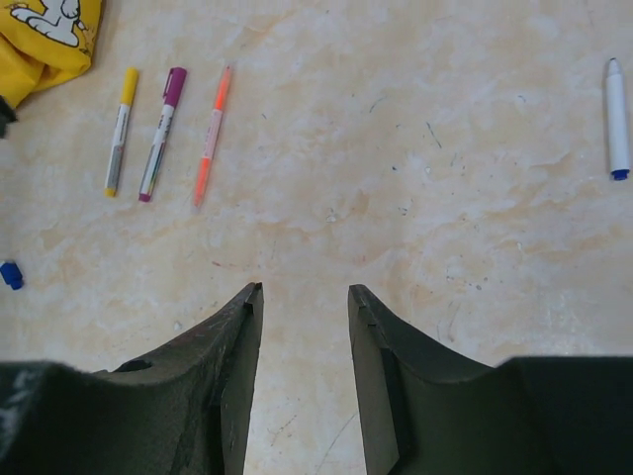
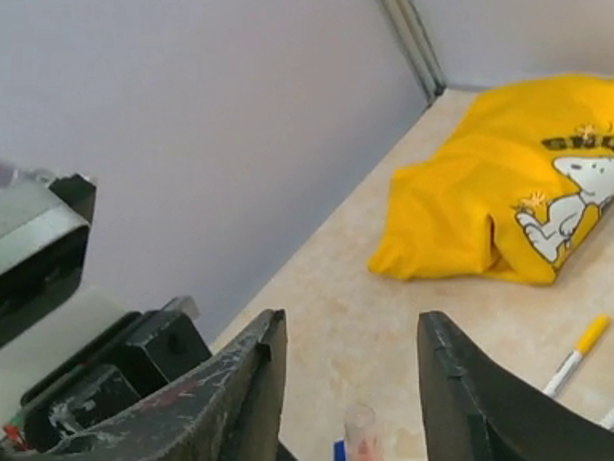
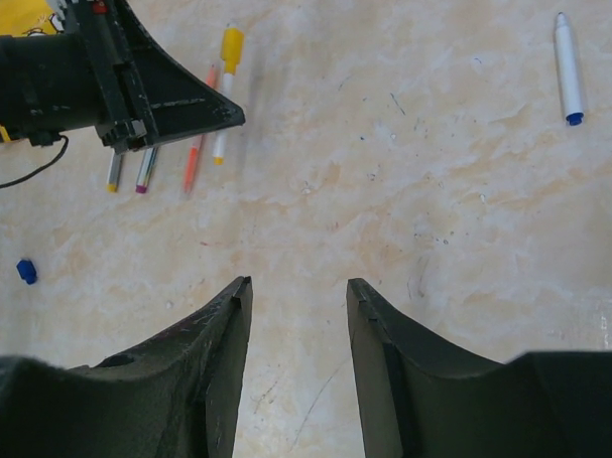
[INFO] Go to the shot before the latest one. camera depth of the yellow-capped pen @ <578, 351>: 51 cm
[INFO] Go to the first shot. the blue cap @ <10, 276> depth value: 42 cm
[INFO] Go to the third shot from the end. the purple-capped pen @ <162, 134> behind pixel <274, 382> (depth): 7 cm
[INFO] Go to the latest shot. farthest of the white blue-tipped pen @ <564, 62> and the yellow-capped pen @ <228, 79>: the yellow-capped pen
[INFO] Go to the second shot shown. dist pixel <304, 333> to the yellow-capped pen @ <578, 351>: 31 cm
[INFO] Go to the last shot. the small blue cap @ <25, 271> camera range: 47 cm
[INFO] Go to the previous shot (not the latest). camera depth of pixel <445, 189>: 69 cm
